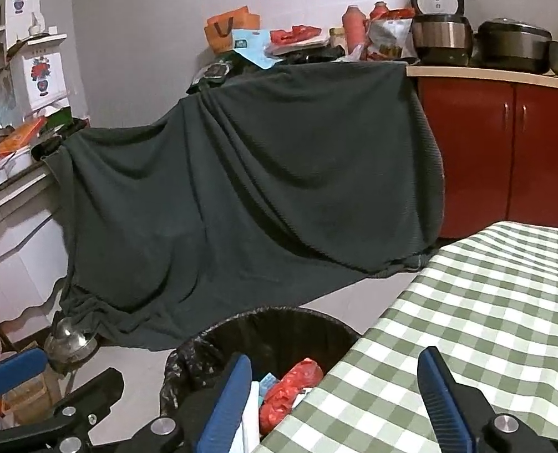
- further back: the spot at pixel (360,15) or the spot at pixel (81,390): the spot at pixel (360,15)
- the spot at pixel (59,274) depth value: 4ft
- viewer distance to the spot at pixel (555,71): 3ft
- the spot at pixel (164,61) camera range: 7ft
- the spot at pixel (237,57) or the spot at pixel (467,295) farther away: the spot at pixel (237,57)
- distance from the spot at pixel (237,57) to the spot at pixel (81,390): 5ft
